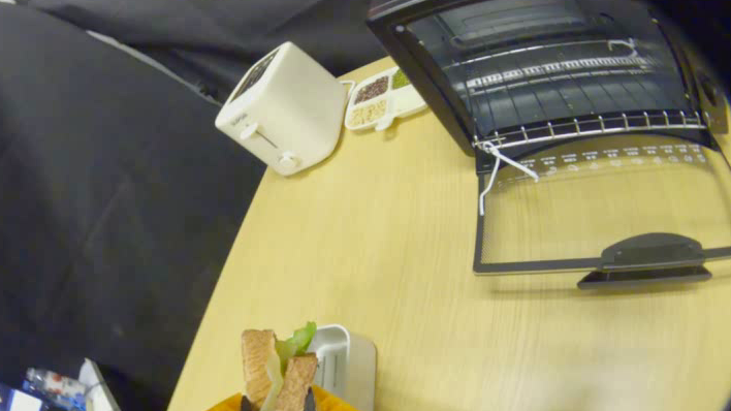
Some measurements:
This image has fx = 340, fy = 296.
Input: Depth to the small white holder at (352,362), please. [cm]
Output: around 23.0 centimetres
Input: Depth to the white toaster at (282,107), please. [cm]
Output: around 41.9 centimetres
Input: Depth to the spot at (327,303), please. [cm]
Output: around 34.2 centimetres
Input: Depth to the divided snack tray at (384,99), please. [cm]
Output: around 48.9 centimetres
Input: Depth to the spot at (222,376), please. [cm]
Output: around 34.9 centimetres
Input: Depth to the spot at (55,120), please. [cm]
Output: around 56.7 centimetres
